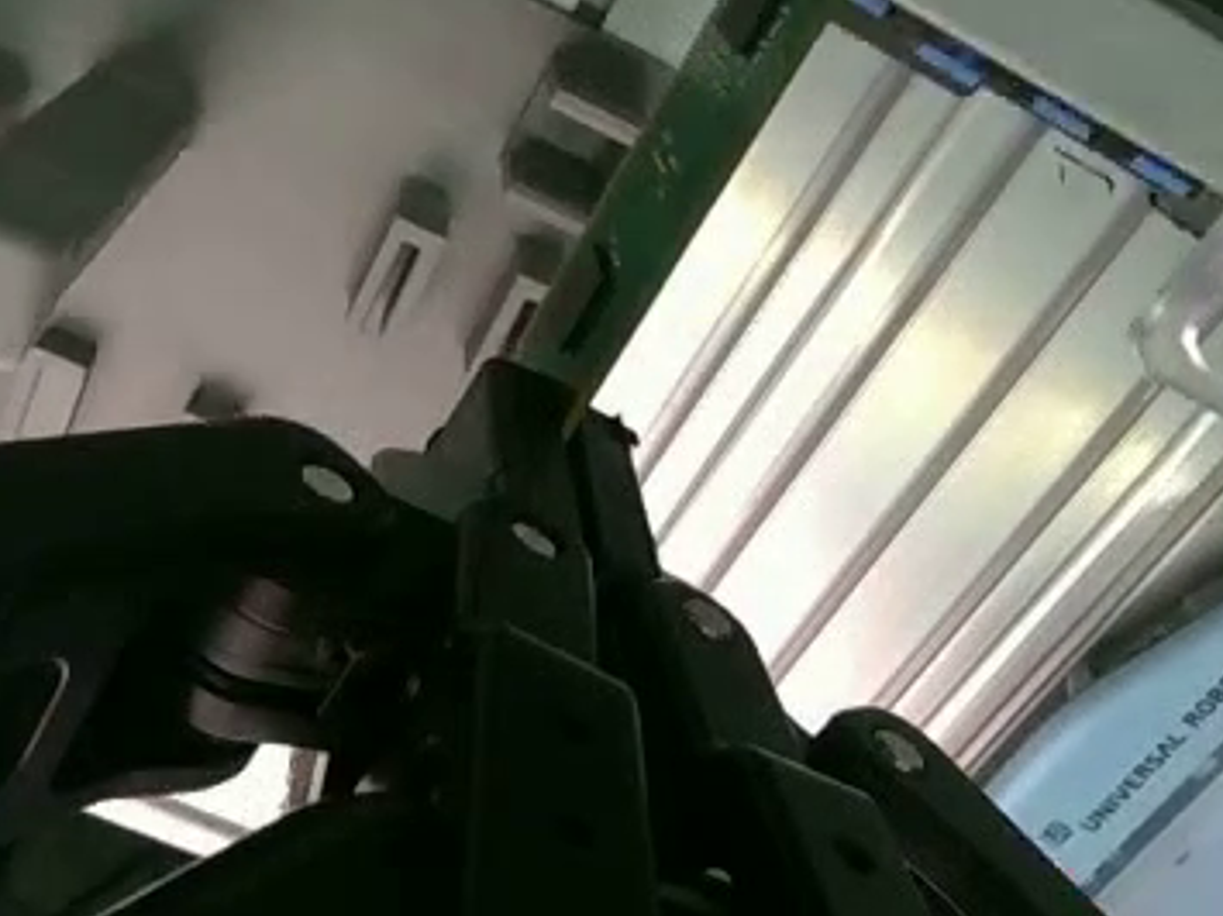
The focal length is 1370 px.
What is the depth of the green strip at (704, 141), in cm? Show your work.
True span ≈ 1.1 cm
Edge pixels: (658, 114), (738, 161)
Span in the image = √((738 − 658)² + (161 − 114)²) = 93 px
Distance = focal length × true span ÷ span in the image = 1370 × 1.1 ÷ 93 = 16.2 cm
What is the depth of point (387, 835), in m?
0.088
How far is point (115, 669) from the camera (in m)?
0.109
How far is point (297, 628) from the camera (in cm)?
11.9
